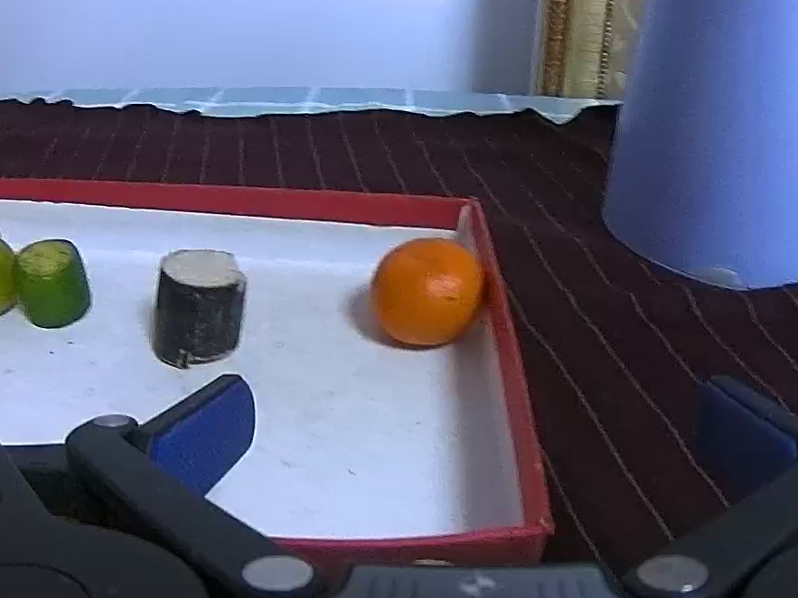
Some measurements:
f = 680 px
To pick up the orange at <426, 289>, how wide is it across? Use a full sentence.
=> The orange at <426, 289> is roughly 4.1 centimetres across.
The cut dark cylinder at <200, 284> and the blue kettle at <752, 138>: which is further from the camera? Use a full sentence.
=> In terms of distance to the camera, between the cut dark cylinder at <200, 284> and the blue kettle at <752, 138> the larger belongs to the blue kettle.
